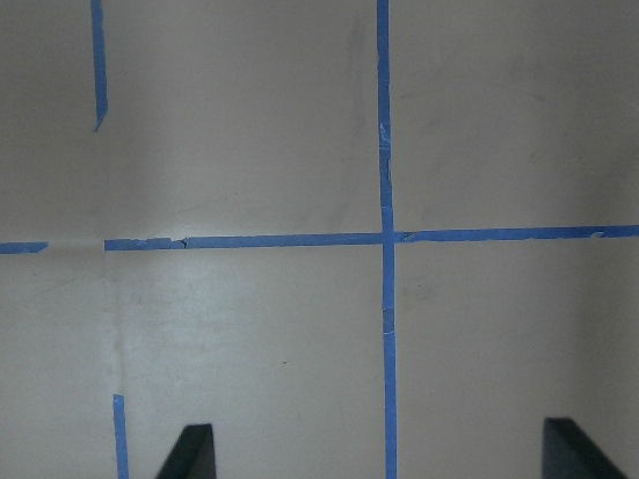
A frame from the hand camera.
| point x=158, y=71 depth (from camera) | 47 centimeters |
| point x=634, y=477–point x=477, y=248 distance | 25 centimeters |
| sensor-to-point x=634, y=477 distance | 47 centimeters |
| viewer distance to point x=477, y=248 | 46 centimeters |
| camera depth of point x=334, y=115 | 46 centimeters |
| real distance point x=527, y=252 to point x=158, y=71 | 35 centimeters |
| point x=527, y=252 camera depth | 46 centimeters |
